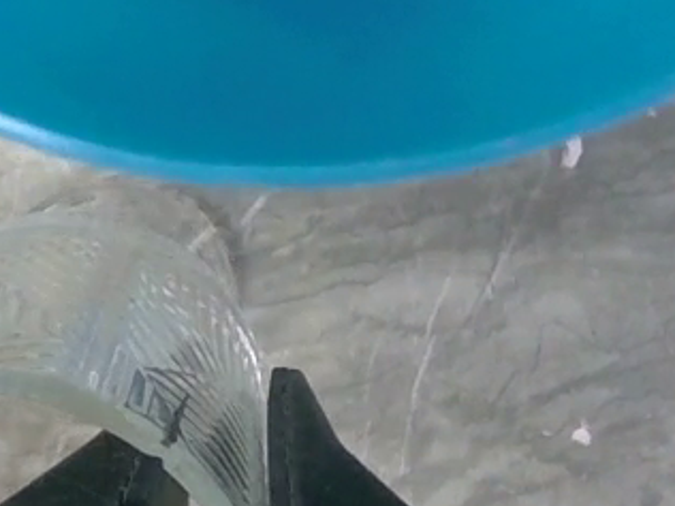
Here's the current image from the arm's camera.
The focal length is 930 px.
Determine whether the spot at (206, 381) or the spot at (571, 389) is closer to the camera.
Options: the spot at (571, 389) | the spot at (206, 381)
the spot at (206, 381)
Estimate how far from the lens the spot at (171, 443) is.
Options: 0.11 m | 0.23 m | 0.05 m | 0.47 m
0.11 m
Work out how far the spot at (584, 312) is from the camera's viewpoint.
Options: 0.11 m | 0.22 m
0.22 m
Check: the spot at (103, 346) nearer than 0.2 m to camera?
Options: Yes | No
Yes
Looking at this photo, what's the depth of the spot at (543, 201)?
Options: 0.46 m | 0.21 m
0.21 m
What is the distance between the spot at (543, 201) and the spot at (103, 346), measured point to point?
Options: 0.04 m | 0.07 m | 0.12 m | 0.22 m
0.12 m
